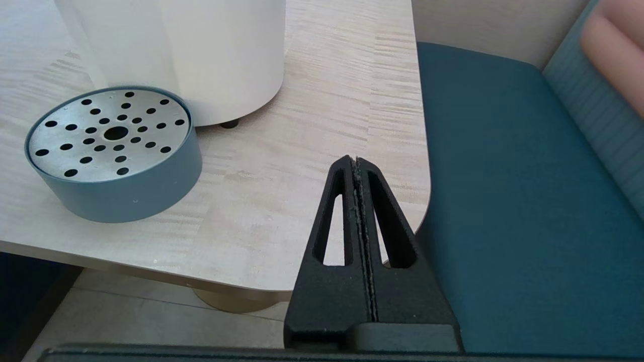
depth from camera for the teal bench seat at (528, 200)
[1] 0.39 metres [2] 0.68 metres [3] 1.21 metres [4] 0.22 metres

2

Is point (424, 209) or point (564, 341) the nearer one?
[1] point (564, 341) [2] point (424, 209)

2

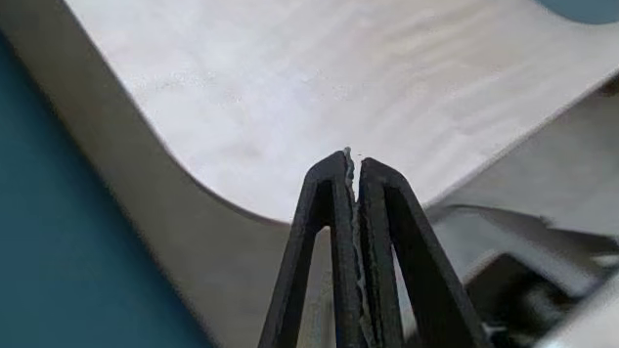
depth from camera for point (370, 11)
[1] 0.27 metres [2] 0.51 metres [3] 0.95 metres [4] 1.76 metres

2

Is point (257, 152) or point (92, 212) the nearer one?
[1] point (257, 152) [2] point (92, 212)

1

